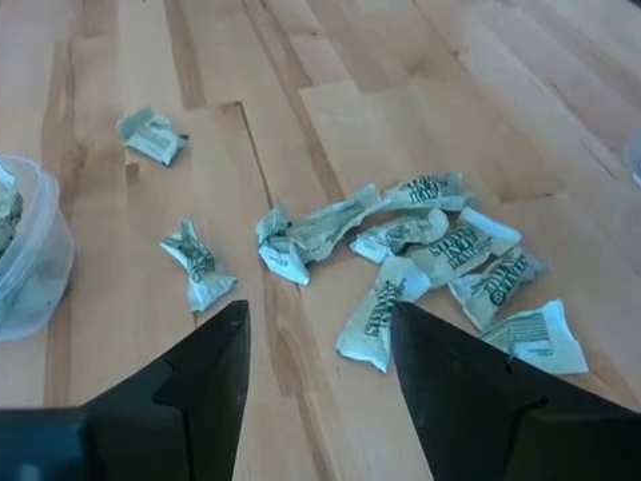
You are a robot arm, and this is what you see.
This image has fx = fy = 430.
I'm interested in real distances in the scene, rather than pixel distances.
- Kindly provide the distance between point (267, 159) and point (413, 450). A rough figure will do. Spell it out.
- One hundred eighty-eight millimetres
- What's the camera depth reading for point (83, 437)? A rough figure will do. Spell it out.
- Thirty-three millimetres
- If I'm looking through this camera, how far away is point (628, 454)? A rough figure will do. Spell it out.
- Forty-five millimetres
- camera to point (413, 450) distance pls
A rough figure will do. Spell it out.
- One hundred eighty-five millimetres
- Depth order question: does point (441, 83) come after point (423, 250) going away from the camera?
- Yes
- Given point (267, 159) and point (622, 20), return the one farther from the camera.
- Point (622, 20)
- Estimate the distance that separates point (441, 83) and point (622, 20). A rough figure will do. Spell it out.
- One hundred ninety millimetres
